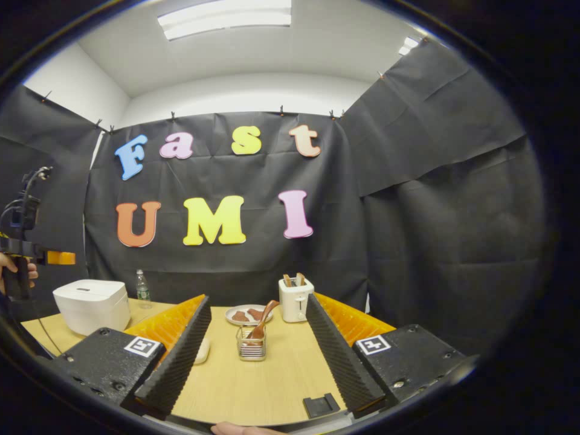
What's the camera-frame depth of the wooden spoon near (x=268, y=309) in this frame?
Looks like 49.6 centimetres.
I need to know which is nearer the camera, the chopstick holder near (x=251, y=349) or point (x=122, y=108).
The chopstick holder near (x=251, y=349) is nearer the lens.
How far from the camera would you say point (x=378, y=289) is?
Looks like 96.8 centimetres.
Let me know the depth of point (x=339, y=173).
Estimated at 118.9 centimetres.
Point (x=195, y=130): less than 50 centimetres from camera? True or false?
False.
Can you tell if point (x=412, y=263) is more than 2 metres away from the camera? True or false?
False.
